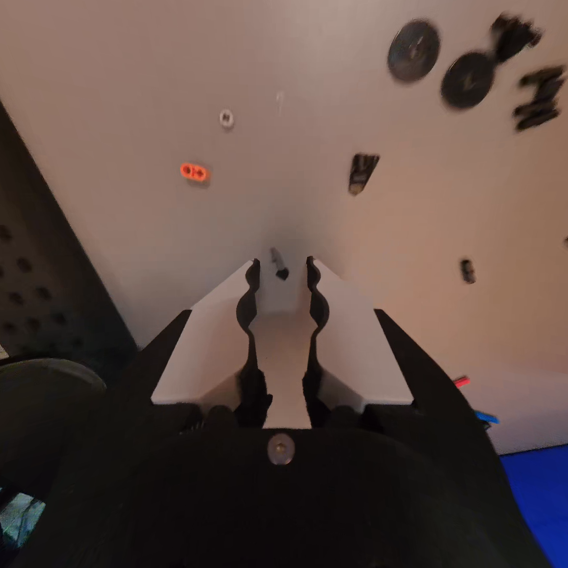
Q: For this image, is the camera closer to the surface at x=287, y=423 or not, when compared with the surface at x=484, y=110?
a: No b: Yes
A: a
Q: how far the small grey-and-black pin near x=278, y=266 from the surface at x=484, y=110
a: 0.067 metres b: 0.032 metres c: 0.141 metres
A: c
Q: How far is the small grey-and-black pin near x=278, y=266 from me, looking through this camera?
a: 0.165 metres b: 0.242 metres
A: a
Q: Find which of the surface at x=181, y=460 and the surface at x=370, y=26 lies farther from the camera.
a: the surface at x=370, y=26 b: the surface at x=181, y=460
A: a
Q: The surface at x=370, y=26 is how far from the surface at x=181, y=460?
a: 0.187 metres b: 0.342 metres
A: a
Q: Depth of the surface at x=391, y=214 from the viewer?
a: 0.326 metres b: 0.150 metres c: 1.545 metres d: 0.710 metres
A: b
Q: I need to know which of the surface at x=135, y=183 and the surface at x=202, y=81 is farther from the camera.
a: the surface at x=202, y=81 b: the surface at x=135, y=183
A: b
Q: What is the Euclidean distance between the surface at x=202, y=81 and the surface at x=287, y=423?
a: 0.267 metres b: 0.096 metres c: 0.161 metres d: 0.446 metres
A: a
